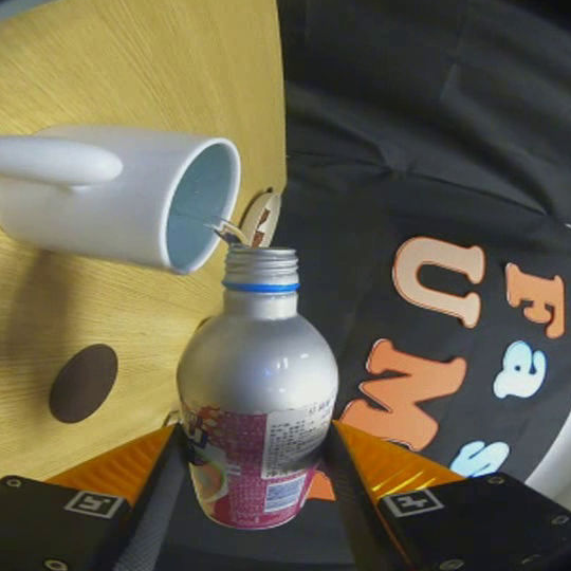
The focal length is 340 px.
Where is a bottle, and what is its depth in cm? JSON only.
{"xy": [258, 378], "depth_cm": 10.6}
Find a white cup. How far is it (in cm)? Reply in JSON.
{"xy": [112, 192], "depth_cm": 9.1}
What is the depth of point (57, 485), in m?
0.07
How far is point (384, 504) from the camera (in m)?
0.07
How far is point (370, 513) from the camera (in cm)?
7.2
